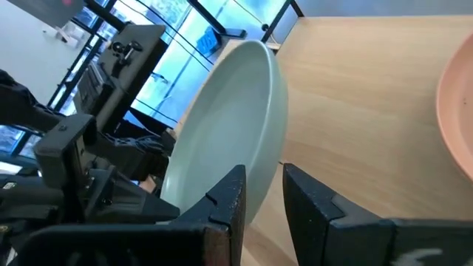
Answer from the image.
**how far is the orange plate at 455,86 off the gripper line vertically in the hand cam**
Up: 1.1 inches.

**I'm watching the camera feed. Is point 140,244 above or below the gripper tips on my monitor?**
Below.

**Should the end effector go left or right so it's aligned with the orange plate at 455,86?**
Right.

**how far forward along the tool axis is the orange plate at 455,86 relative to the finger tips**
Around 3.3 inches.

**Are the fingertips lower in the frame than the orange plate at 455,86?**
Yes.

